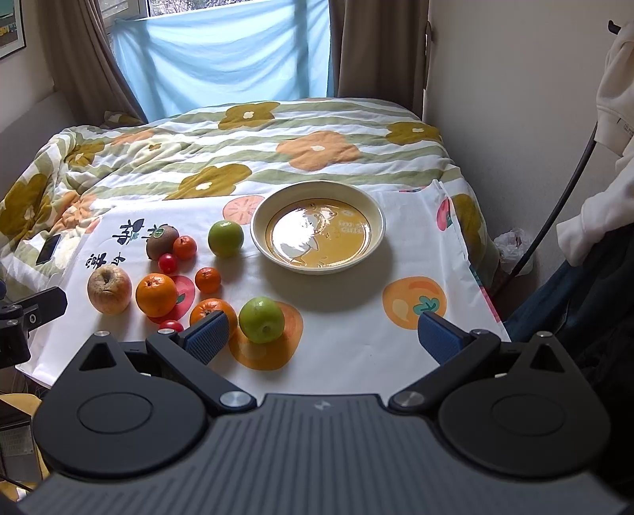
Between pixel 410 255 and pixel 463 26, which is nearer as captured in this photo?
pixel 410 255

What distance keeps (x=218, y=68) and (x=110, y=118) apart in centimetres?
76.8

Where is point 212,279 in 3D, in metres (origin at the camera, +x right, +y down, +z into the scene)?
(-0.144, 0.046, 0.374)

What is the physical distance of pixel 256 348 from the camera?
329 mm

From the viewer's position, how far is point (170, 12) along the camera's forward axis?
110.6 centimetres

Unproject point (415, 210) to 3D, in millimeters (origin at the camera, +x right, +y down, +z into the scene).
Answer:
(167, -60, 497)

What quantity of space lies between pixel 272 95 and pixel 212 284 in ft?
4.987

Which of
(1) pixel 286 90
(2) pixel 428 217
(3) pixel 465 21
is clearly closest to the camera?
(2) pixel 428 217

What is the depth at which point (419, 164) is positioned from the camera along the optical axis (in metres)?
0.894

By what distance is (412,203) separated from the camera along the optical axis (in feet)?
1.669

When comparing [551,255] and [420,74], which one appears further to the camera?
[420,74]

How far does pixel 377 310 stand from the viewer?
0.364 m

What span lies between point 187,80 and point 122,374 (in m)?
1.842

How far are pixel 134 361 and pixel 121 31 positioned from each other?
1.983 metres

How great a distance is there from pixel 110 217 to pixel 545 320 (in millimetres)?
801

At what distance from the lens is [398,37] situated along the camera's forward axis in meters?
1.215

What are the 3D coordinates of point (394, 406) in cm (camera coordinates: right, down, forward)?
(1.6, 3.5, 5.6)

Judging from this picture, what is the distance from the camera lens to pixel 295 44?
4.492 feet

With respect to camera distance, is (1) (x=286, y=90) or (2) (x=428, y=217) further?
(1) (x=286, y=90)

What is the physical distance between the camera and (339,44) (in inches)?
51.24

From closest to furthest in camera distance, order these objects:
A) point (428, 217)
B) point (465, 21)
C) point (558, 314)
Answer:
point (558, 314), point (428, 217), point (465, 21)

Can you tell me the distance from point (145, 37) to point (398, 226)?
177.9 cm

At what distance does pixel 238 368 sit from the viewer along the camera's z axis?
12.25 inches
